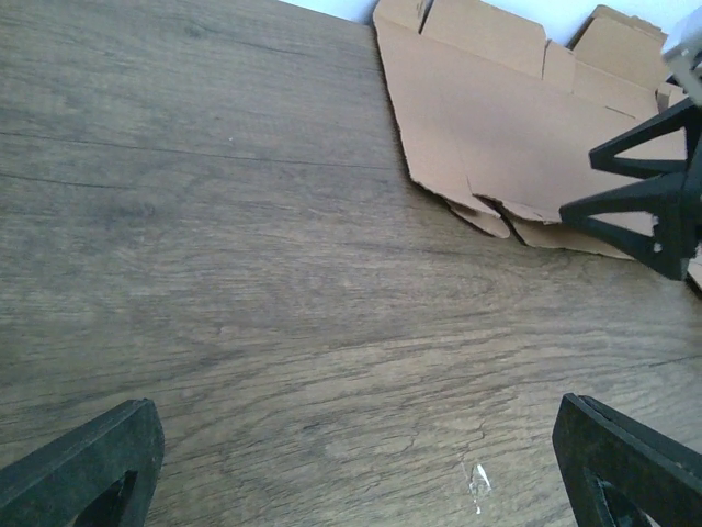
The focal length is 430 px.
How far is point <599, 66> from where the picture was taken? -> 62.3 centimetres.
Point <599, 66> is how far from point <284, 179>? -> 57.9 centimetres.
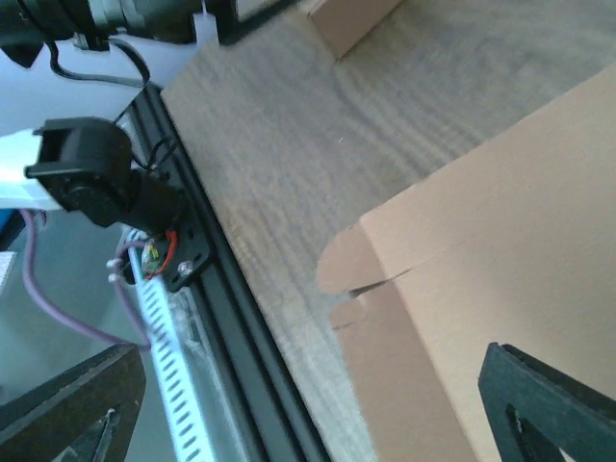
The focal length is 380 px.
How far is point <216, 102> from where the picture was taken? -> 50.0 centimetres.
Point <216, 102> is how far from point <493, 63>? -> 33.9 centimetres.
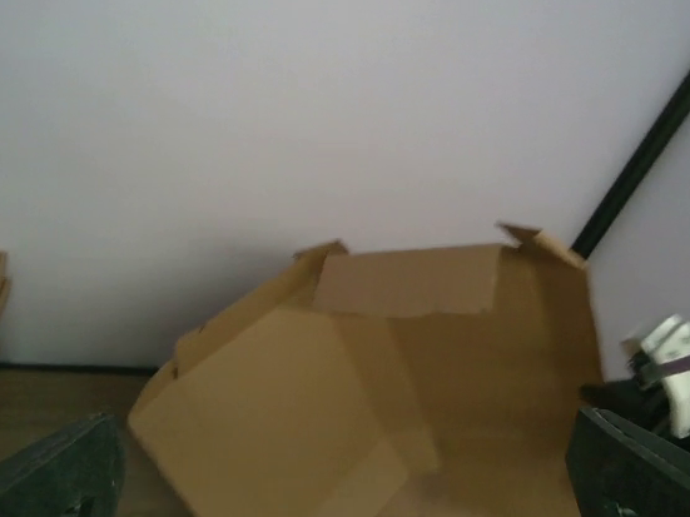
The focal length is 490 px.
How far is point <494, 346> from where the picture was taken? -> 49.3 centimetres.
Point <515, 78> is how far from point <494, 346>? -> 40.7 centimetres.
